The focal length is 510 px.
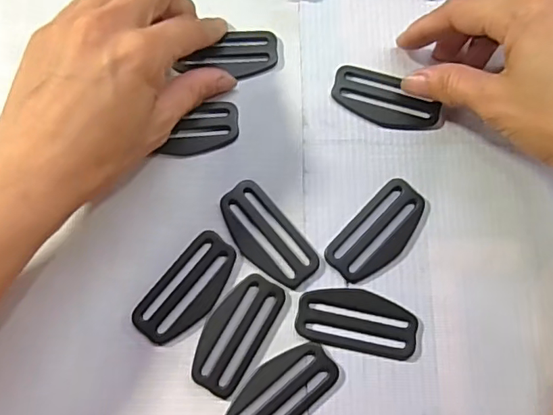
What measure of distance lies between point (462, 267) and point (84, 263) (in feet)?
0.633

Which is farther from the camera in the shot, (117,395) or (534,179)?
(534,179)

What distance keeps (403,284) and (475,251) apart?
42 millimetres

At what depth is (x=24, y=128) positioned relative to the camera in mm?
207

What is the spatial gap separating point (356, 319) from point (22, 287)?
6.62 inches

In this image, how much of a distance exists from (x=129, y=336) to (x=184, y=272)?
40mm

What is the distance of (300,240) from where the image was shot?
263mm

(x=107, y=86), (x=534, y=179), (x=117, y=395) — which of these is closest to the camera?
(x=107, y=86)

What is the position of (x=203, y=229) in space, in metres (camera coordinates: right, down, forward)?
(-0.038, 0.011, 0.262)

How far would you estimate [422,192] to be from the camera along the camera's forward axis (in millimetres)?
271

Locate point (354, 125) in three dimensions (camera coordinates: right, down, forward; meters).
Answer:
(0.043, -0.045, 0.277)

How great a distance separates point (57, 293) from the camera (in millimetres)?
254

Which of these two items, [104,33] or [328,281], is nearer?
[104,33]

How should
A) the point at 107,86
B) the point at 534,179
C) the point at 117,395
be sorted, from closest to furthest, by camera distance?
the point at 107,86 → the point at 117,395 → the point at 534,179

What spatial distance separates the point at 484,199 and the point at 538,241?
1.35 inches

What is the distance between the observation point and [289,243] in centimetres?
26.3

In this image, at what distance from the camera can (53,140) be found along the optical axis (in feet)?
0.672

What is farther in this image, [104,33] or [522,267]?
[522,267]

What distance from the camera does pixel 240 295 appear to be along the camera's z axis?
0.841 feet

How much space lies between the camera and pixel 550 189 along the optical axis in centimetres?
27.0

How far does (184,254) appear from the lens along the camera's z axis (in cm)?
25.9

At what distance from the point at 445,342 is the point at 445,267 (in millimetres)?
37

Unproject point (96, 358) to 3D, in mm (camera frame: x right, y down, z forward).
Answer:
(-88, 73, 249)
